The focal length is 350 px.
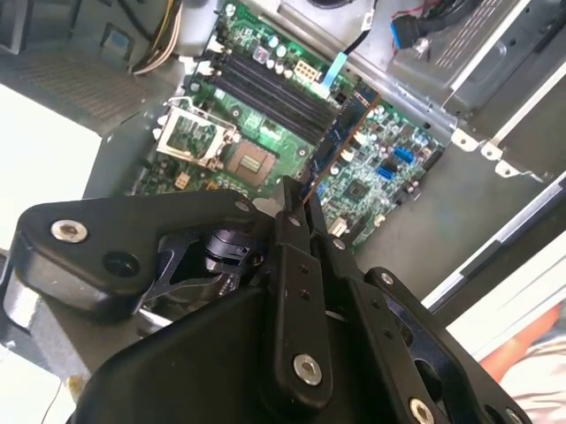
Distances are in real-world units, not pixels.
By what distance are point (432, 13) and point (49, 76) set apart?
0.271 meters

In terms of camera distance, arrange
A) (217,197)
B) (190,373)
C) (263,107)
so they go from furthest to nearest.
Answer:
1. (263,107)
2. (217,197)
3. (190,373)

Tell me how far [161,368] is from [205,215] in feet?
0.163

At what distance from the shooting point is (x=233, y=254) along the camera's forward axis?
0.111 meters

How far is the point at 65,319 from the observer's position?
6.4 cm

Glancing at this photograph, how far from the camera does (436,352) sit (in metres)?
0.094

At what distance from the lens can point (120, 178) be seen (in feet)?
0.992

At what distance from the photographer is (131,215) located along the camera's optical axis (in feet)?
0.276

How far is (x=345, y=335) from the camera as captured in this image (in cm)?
8.5

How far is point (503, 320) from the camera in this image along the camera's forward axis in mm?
519

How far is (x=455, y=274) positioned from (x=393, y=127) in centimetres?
16.1

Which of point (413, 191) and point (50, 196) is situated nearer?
point (50, 196)

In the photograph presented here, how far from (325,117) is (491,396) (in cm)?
27.9

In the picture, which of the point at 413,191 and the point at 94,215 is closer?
the point at 94,215

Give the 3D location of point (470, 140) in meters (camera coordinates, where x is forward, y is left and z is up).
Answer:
(0.196, -0.107, 0.040)

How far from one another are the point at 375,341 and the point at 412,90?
0.230m

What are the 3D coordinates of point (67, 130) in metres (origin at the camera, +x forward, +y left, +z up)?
(0.199, 0.123, 0.047)

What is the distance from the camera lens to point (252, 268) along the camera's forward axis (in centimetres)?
11.3

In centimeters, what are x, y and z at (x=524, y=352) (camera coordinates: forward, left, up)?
(77.1, -54.1, -31.4)

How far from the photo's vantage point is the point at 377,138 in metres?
0.342

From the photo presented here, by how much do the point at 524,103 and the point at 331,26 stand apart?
7.09 inches

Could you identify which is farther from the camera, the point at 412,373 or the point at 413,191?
the point at 413,191

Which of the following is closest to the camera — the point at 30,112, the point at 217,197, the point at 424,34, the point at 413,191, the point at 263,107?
the point at 217,197
